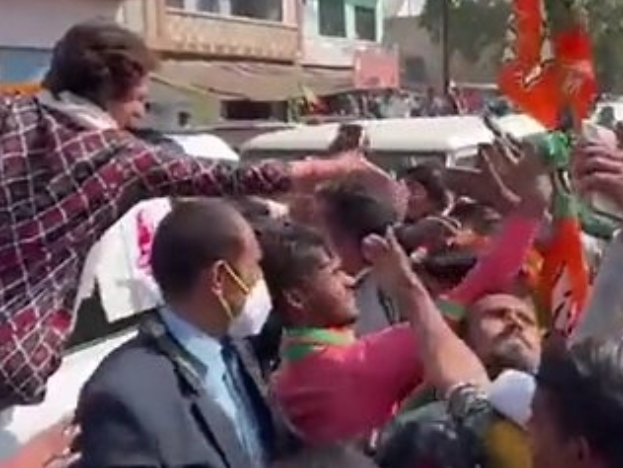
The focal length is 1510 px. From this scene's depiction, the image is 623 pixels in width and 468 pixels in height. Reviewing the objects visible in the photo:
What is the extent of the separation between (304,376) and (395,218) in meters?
1.08

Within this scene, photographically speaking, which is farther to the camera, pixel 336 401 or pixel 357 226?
pixel 357 226

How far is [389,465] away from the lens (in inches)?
97.0

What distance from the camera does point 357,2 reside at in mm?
4944

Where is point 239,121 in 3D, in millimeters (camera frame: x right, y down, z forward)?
(-363, -568, 7660)

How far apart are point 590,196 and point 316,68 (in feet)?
11.6

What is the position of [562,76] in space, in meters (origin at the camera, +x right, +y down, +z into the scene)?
(0.61, -0.38, 3.63)

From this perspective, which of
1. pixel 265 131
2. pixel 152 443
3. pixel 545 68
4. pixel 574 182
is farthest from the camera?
pixel 265 131

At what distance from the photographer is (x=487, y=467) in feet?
8.21

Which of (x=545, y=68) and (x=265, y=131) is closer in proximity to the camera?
(x=545, y=68)

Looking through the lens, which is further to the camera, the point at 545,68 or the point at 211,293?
the point at 545,68

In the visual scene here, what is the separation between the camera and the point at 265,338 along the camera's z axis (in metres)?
3.13

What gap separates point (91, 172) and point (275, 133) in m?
5.61

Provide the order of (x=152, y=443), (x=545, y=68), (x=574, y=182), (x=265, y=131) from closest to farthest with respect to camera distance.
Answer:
(x=152, y=443) → (x=574, y=182) → (x=545, y=68) → (x=265, y=131)

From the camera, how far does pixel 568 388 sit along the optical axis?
212 centimetres

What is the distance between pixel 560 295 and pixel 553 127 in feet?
1.52

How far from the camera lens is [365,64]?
6501 mm

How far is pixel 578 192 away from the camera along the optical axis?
10.3 feet

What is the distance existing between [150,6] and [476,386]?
1490 millimetres

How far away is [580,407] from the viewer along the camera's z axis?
6.87ft

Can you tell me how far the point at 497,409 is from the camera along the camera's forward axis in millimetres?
2527

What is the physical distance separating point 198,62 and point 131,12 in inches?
47.3

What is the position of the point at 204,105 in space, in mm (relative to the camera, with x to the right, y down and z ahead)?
(-277, -331, 3917)
